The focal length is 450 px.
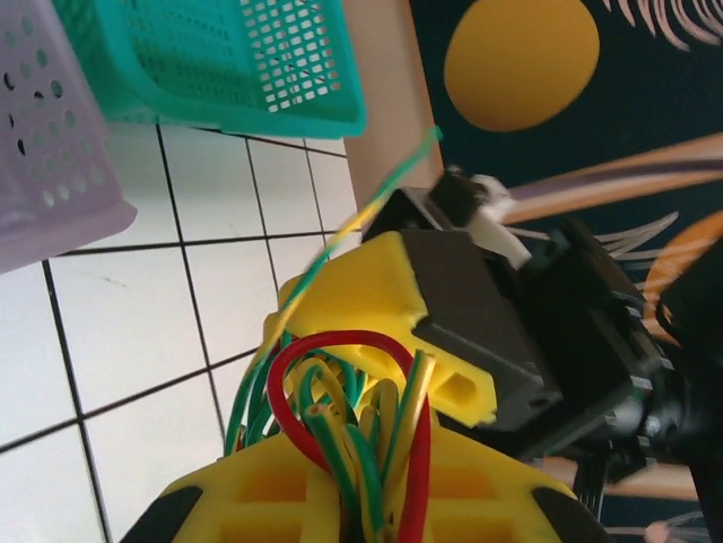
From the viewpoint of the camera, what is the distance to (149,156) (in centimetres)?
33.6

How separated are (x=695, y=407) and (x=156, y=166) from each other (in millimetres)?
356

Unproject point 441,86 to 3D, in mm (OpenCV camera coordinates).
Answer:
(109, -249, 593)

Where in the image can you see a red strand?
[420, 464]

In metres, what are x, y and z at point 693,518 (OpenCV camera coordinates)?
(0.383, 0.280, 0.509)

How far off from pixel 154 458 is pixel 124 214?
6.92 inches

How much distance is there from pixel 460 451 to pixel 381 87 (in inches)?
24.79

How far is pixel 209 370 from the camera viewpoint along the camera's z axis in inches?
13.88

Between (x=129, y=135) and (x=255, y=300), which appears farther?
(x=255, y=300)

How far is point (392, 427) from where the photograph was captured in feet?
0.23

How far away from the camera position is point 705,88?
45.9 centimetres

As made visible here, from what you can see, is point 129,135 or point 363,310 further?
point 129,135

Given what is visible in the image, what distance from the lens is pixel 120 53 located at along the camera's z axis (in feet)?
0.69

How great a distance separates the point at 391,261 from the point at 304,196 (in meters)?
0.40

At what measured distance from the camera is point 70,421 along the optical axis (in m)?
0.26

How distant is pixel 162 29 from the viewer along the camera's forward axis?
361 millimetres

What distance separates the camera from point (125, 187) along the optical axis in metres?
0.32

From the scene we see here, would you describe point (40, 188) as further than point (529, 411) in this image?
Yes
